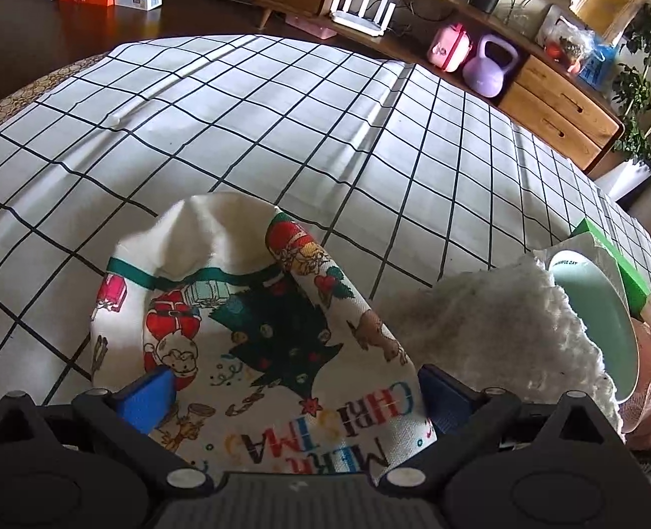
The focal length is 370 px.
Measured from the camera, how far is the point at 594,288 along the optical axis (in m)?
0.17

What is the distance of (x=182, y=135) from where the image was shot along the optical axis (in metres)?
0.23

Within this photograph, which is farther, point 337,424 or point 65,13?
point 65,13

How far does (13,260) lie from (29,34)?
1.90 m

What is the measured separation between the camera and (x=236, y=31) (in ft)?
4.48

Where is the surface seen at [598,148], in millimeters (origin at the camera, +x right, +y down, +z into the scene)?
(1141, -485, 1192)

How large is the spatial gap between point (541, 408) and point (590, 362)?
0.172 ft

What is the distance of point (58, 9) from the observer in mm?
1281

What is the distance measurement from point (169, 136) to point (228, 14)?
5.488ft

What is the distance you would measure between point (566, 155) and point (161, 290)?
1.65 meters

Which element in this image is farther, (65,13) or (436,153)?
(65,13)

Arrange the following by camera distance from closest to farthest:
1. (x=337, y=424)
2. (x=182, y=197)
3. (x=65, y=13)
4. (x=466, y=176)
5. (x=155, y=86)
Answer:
(x=337, y=424)
(x=182, y=197)
(x=155, y=86)
(x=466, y=176)
(x=65, y=13)

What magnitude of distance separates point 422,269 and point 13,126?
0.31 meters

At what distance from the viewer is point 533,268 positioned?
0.485 ft

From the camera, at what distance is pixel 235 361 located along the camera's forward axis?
0.439 feet

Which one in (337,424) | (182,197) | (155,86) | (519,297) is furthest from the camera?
(155,86)

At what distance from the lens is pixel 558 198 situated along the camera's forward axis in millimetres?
357

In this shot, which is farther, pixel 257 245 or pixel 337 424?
pixel 257 245

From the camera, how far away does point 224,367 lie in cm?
13.3

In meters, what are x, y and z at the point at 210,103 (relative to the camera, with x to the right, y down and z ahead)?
(-0.085, -0.124, 0.258)

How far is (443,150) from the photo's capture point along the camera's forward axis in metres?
0.32

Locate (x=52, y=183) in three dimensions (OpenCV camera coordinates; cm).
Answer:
(-16.3, -5.1, 17.8)

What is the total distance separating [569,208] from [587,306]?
23.4 cm
